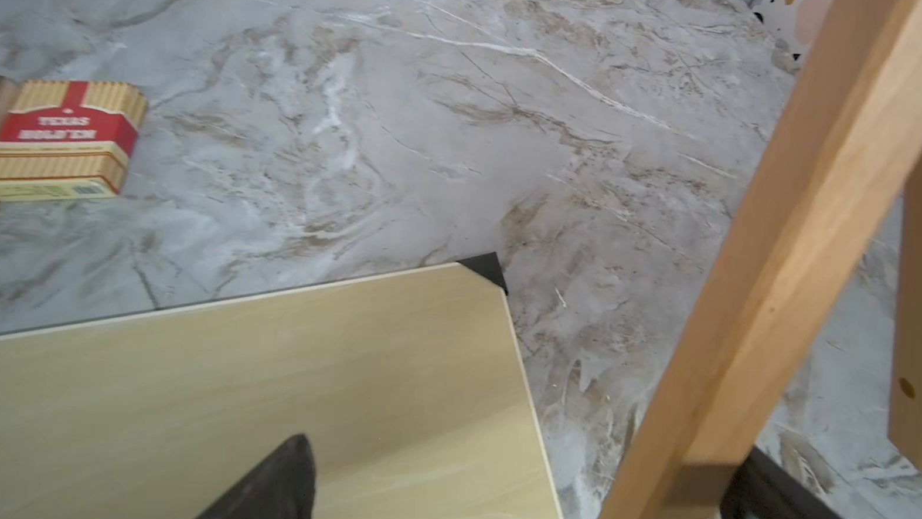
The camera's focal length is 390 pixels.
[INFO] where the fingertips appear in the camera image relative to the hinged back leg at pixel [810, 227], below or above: Below.
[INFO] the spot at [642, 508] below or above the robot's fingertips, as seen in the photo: Below.
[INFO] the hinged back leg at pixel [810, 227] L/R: Right.
